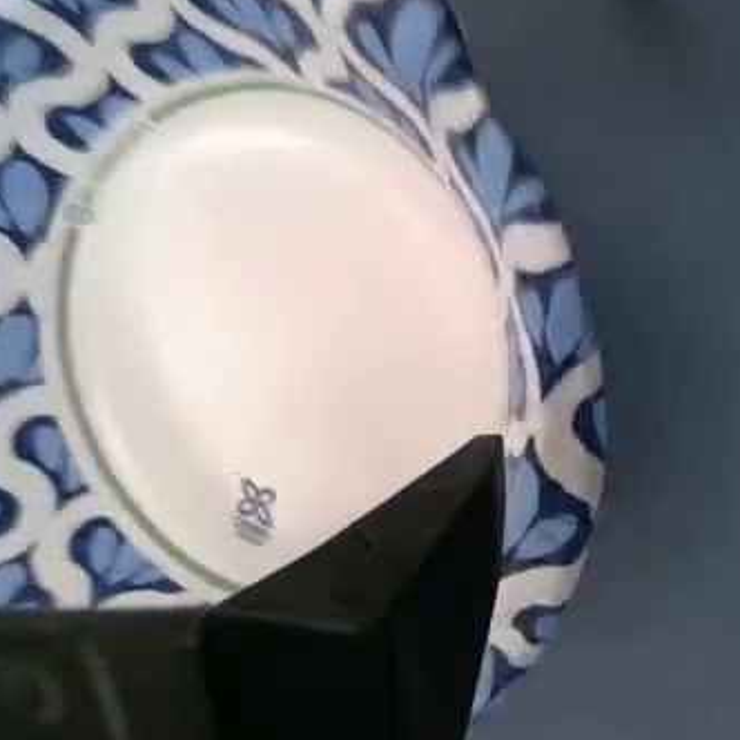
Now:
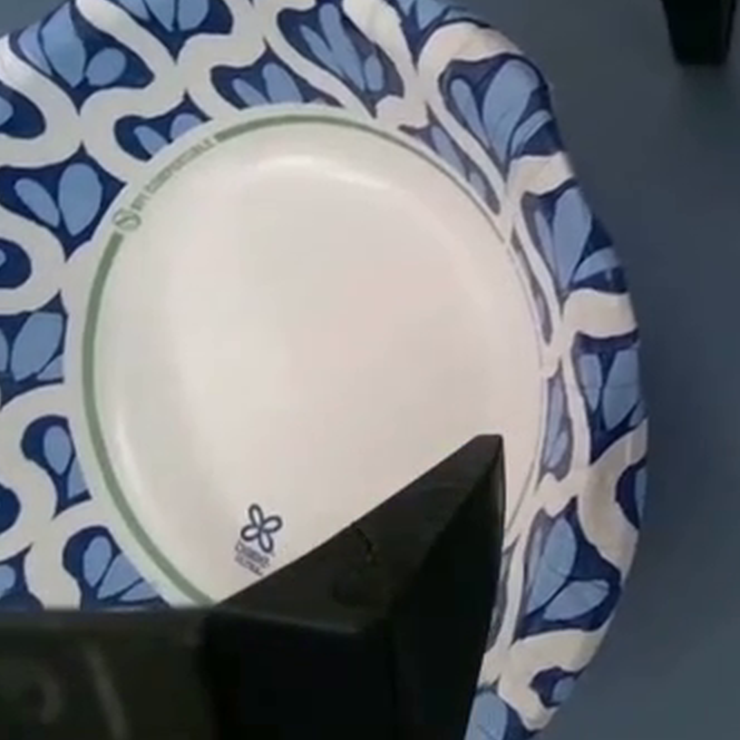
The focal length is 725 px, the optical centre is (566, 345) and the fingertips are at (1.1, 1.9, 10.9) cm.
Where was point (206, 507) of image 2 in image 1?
[200, 487]
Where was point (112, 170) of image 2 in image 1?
[53, 165]
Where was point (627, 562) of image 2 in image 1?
[595, 495]
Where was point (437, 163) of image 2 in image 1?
[369, 115]
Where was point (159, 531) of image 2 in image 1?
[159, 515]
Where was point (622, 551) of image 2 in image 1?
[589, 484]
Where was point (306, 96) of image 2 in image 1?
[229, 63]
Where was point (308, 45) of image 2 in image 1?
[215, 7]
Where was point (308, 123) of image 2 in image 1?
[239, 92]
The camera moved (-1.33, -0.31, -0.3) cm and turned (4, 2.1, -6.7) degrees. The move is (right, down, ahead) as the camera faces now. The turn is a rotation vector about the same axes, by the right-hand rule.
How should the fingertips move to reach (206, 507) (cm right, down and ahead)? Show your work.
In image 1: (200, 487)
Lens distortion: small
Without the rotation = (200, 487) rotated by (-4, -2.1, 6.7) degrees = (143, 497)
Shift in x = 143 - 206 = -63 px
Pixels from centre = 143 - 566 = -423 px
Depth = (focal length * move right - pixels from centre * move ahead) / shift = (725 * (-1.33) - (-423) * (-0.3)) / (-63) = (-964.25 - 126.9) / (-63) = -1091.15 / (-63) = 17.3 cm
Right of the camera = (x - centre x) * depth / focal length = (206 - 566) * 17.3 / 725 = -8.6 cm
Down from the camera = (y - centre y) * depth / focal length = (507 - 345) * 17.3 / 725 = 3.9 cm
From the fingertips = (right, down, depth) - fingertips = (-8.6, 3.9, 17.3) - (1.1, 1.9, 10.9) = (-9.7, 2.0, 6.4) cm
If I closed now, would that point be between the fingertips? no
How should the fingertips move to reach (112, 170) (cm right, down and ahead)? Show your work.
In image 1: (53, 165)
Lens distortion: small
Without the rotation = (53, 165) rotated by (-4, -2.1, 6.7) degrees = (44, 154)
Shift in x = 44 - 112 = -68 px
Pixels from centre = 44 - 566 = -522 px
Depth = (focal length * move right - pixels from centre * move ahead) / shift = (725 * (-1.33) - (-522) * (-0.3)) / (-68) = (-964.25 - 156.6) / (-68) = -1120.85 / (-68) = 16.5 cm
Right of the camera ≈ -10.5 cm
Down from the camera ≈ -4.0 cm
From the fingertips = (right, down, depth) - fingertips = (-10.5, -4.0, 16.5) - (1.1, 1.9, 10.9) = (-11.6, -5.9, 5.6) cm
If I closed now, would that point be between the fingertips? no
